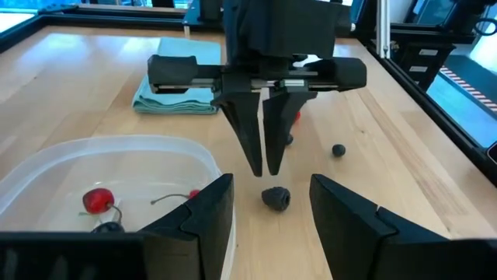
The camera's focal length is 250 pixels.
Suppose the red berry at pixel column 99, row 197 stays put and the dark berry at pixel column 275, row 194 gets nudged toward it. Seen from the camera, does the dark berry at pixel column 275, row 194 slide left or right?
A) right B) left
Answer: B
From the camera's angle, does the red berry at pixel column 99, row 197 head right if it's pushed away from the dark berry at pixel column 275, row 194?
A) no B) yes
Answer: A
